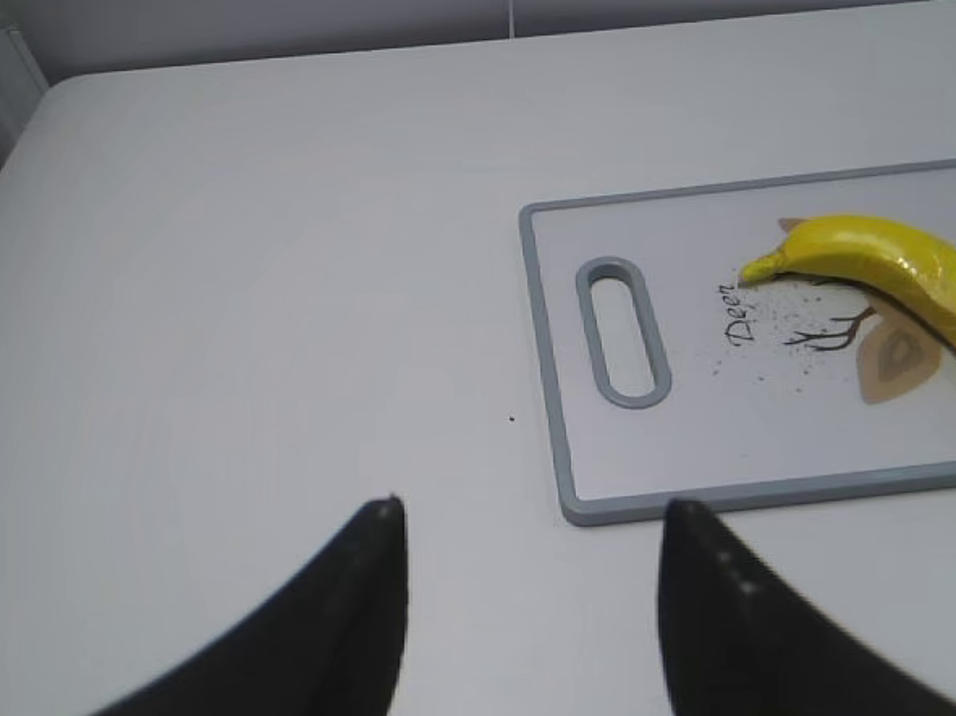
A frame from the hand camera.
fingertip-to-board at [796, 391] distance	0.322 meters
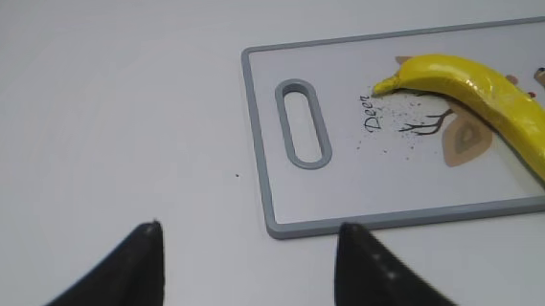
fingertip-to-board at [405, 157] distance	0.323 meters
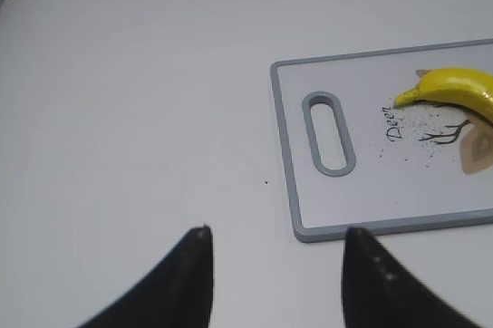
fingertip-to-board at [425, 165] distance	0.323 meters
